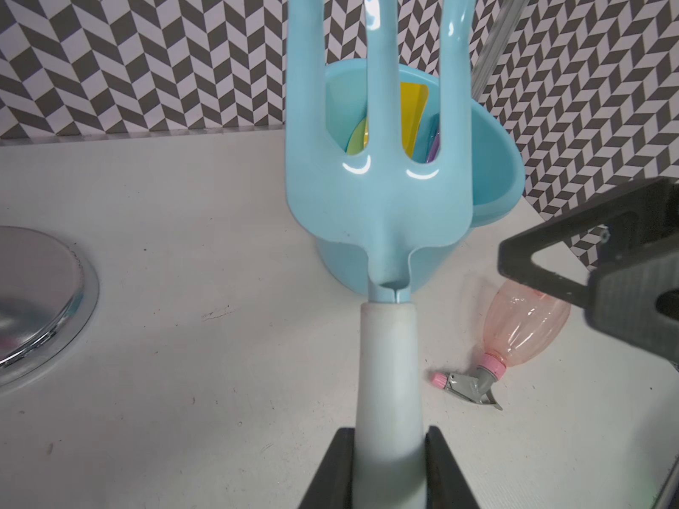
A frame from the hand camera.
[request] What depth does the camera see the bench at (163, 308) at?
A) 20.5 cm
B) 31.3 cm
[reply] B
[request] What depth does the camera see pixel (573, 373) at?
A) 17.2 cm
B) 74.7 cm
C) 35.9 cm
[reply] C
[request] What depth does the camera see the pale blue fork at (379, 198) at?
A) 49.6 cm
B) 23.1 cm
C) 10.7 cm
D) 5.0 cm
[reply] C
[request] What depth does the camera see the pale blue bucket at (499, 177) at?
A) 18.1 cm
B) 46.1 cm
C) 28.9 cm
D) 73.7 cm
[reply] C
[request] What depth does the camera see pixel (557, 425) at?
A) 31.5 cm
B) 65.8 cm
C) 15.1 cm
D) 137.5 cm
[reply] A
